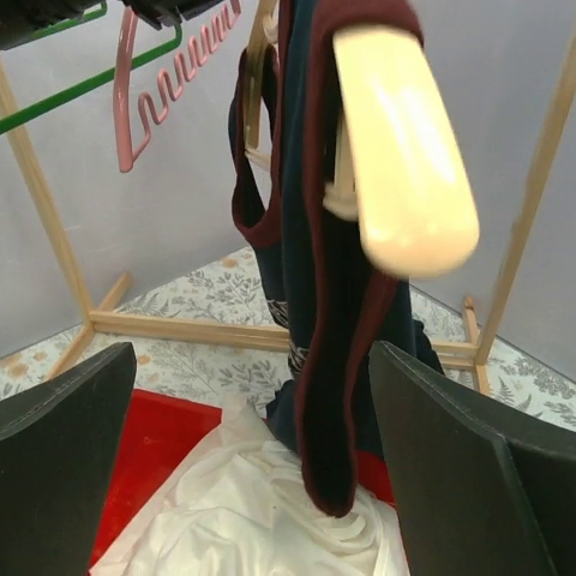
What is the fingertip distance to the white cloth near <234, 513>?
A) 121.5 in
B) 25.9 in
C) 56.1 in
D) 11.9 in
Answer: D
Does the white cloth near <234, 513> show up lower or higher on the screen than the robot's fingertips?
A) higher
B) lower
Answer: B
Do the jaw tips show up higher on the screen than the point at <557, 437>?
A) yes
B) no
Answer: A
